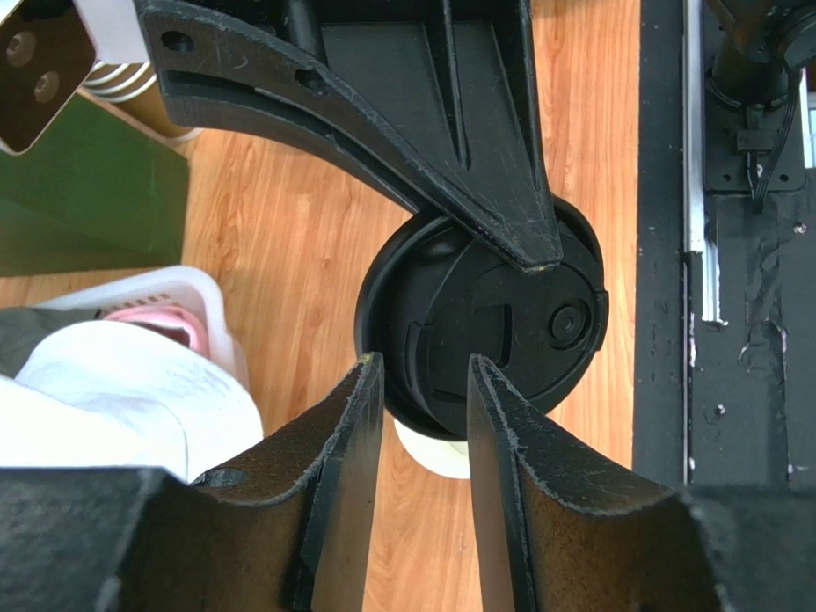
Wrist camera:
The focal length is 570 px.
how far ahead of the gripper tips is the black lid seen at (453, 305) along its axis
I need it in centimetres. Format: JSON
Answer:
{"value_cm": 2.3}
